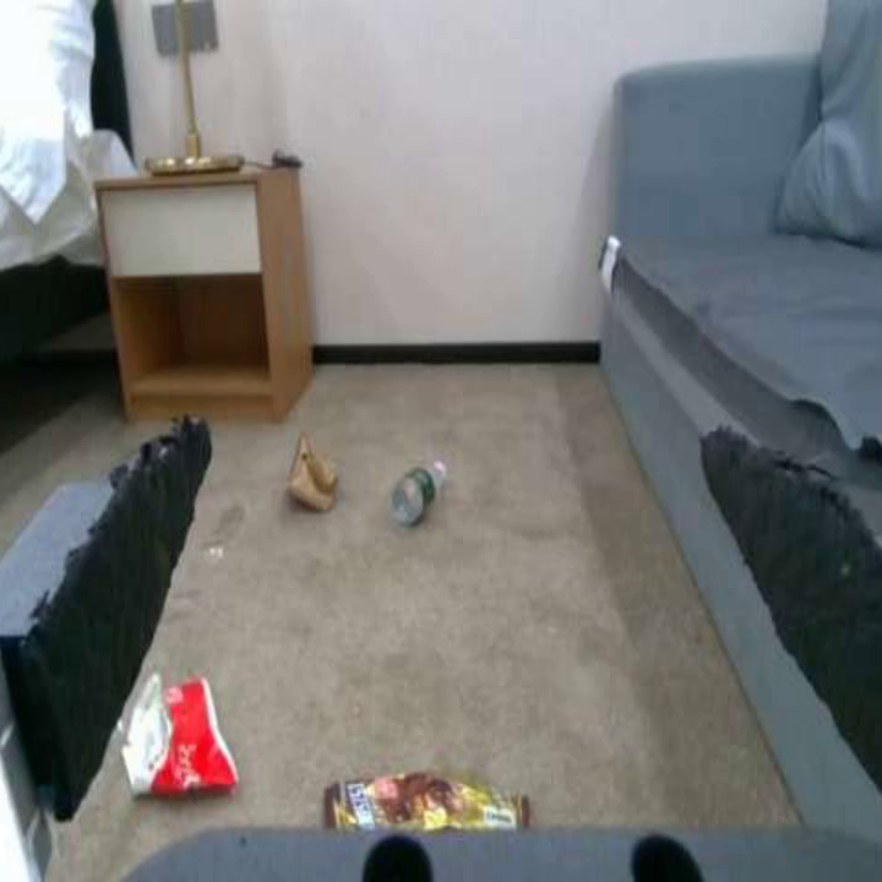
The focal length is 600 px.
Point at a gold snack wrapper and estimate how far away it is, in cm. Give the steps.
Pixel: (418, 800)
Edges: (325, 801), (528, 801)
Span in the image = 528 - 325 = 203 px
Actual span ≈ 20.8 cm
Depth = focal length × actual span / span in the image = 600 × 20.8 / 203 = 61.5 cm
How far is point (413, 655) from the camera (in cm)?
78.9
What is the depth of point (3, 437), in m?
1.435
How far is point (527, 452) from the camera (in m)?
1.265
